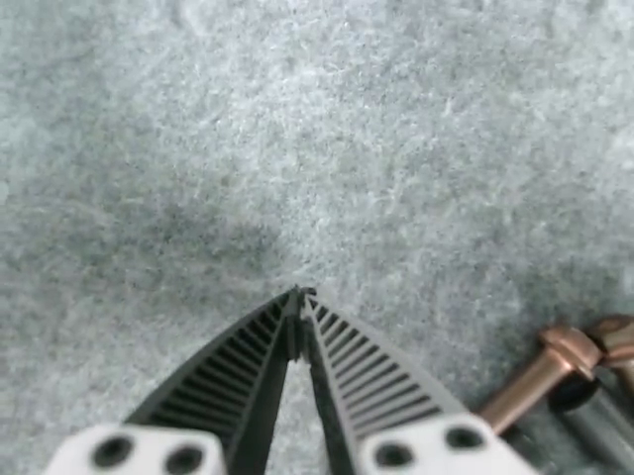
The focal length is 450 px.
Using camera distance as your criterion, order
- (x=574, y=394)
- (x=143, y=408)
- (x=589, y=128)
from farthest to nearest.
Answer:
1. (x=589, y=128)
2. (x=574, y=394)
3. (x=143, y=408)

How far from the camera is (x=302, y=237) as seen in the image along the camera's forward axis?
156 millimetres

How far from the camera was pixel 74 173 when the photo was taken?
0.16 metres

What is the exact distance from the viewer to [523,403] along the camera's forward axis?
13.8cm

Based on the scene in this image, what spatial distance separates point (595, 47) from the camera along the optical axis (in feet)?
0.53

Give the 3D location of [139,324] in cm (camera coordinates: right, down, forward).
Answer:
(-6.1, 2.9, 15.5)

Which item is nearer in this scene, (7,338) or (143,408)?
(143,408)

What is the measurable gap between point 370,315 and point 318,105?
3.04 inches

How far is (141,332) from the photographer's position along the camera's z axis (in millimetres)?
155

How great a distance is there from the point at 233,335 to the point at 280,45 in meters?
0.11

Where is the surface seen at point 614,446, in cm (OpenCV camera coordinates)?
(9.0, 6.2, 13.3)

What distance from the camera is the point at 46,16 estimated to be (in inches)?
6.63

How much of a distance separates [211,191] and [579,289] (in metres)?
0.13

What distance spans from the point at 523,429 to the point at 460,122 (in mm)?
107

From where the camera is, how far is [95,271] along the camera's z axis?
0.517 feet

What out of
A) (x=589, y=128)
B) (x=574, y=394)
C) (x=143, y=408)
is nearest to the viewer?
(x=143, y=408)

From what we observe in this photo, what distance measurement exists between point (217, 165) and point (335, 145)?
43 mm

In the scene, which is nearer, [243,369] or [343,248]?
[243,369]

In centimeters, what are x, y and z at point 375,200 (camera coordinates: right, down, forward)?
(2.1, -1.4, 15.7)

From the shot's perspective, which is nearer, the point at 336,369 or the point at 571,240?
the point at 336,369

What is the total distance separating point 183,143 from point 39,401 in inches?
4.01

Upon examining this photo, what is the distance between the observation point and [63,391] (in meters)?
0.15

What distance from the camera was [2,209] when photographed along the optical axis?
0.528 ft
